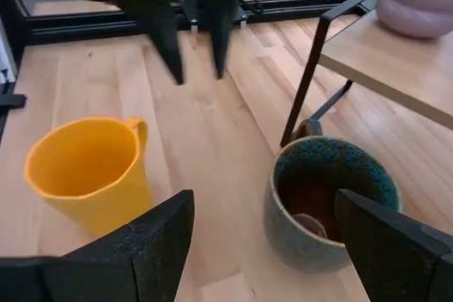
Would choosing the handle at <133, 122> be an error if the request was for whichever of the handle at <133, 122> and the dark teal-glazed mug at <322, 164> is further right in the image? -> Yes.
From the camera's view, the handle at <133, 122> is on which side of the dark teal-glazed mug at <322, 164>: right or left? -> Left.
